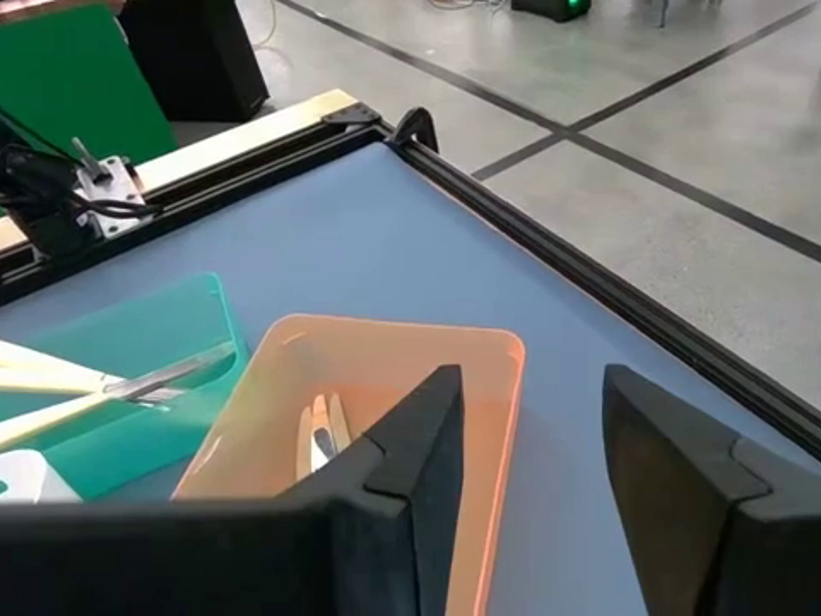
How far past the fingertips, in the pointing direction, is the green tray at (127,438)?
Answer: 22.1 centimeters or so.
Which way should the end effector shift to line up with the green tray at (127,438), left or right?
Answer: Confirmed: left.
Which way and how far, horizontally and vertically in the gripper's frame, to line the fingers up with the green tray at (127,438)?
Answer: The gripper should go 24.6 centimeters left and 16.0 centimeters down.
